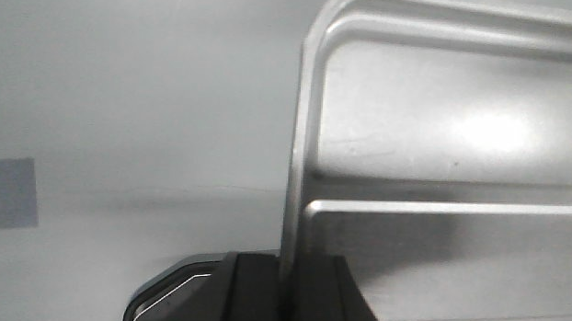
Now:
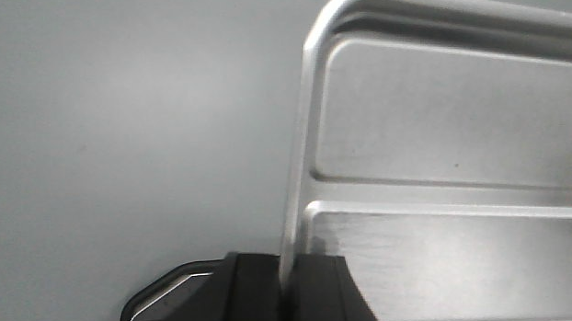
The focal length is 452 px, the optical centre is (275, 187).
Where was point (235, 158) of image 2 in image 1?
[236, 159]
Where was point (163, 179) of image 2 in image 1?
[163, 180]
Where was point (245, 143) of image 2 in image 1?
[246, 144]
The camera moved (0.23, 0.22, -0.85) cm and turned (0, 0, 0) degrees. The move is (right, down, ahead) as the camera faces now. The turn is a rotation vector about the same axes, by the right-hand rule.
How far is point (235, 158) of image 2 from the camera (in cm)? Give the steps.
Same point in image 1: (236, 159)
Lens distortion: small
Without the rotation = (236, 159) rotated by (0, 0, 0) degrees = (236, 159)
Disparity in x = 236 - 235 = 1 px, too small to triangulate
Estimated depth: about 99.7 cm
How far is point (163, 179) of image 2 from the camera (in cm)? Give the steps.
Same point in image 1: (163, 180)
Lens distortion: small
Without the rotation = (163, 180) rotated by (0, 0, 0) degrees = (163, 180)
Disparity in y = 180 - 179 = 1 px, too small to triangulate
Estimated depth: about 95.6 cm
